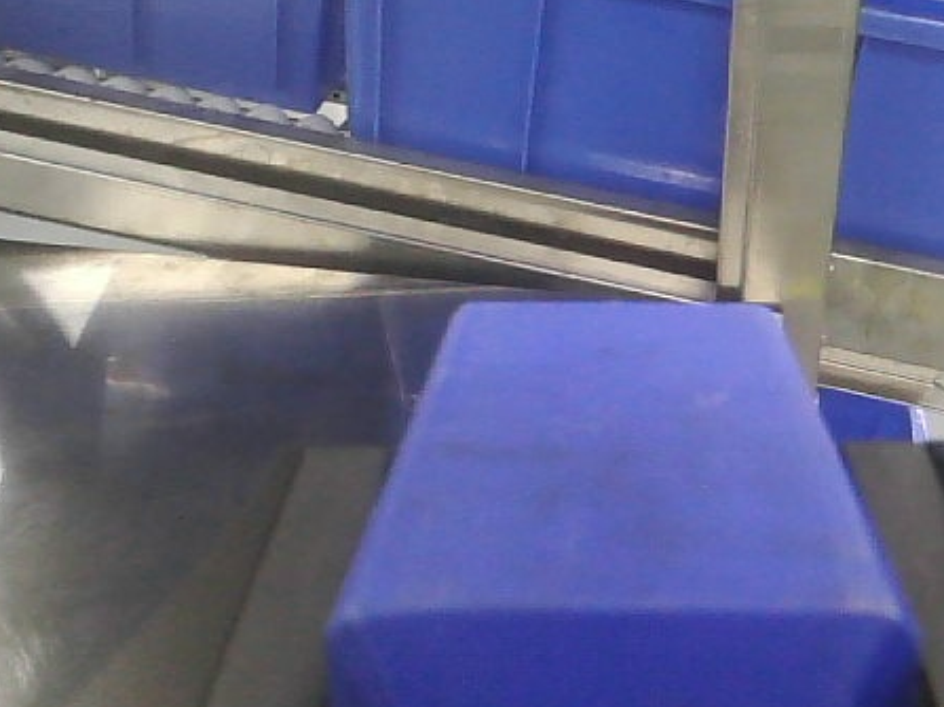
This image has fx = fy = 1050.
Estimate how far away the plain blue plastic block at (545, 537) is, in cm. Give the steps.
Physical size ≈ 3.9 cm
Opposite edges: (366, 537), (873, 537)
Size in pixels = 873 − 366 = 507 px
Distance from the camera = focal length × physical size ÷ size in pixels = 1050 × 3.9 ÷ 507 = 8.1 cm
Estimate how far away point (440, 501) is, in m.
0.086
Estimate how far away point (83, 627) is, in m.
0.407
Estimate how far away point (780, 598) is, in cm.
7.4
